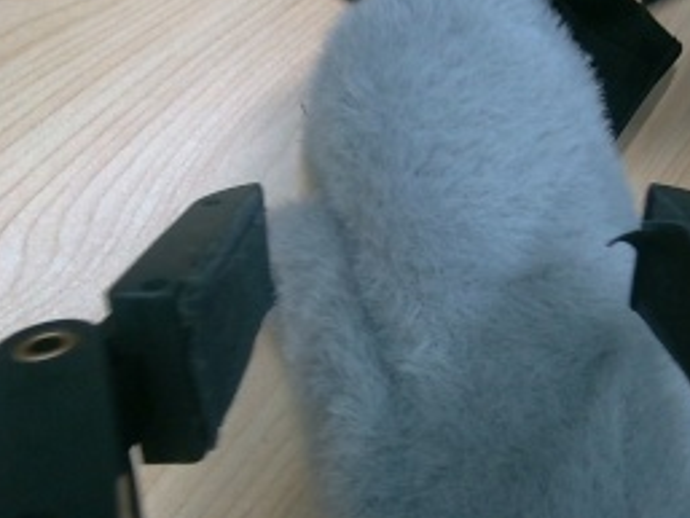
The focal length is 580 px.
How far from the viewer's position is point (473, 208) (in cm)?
12.0

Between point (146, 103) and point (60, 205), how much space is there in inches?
1.70

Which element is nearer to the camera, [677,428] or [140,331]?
[140,331]

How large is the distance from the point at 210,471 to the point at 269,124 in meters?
0.109

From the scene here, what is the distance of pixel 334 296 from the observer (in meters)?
0.134

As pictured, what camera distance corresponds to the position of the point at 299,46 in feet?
0.708

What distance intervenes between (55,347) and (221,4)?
0.585 feet

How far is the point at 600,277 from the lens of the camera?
0.114 m

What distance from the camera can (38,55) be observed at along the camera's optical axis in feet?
0.643

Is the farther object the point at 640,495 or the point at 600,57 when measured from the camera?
the point at 600,57

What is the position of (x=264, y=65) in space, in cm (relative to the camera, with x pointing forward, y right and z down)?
(20.9, -2.8, -6.9)

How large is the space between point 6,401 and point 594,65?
0.739 ft

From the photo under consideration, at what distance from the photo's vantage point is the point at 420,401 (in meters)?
0.114

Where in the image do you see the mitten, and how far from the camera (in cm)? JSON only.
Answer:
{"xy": [489, 318], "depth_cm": 11.5}

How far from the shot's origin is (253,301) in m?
0.095

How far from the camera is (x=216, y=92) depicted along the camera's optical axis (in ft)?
0.660

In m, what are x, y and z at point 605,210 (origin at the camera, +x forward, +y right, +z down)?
(0.120, 0.056, -0.010)

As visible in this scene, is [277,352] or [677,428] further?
[277,352]
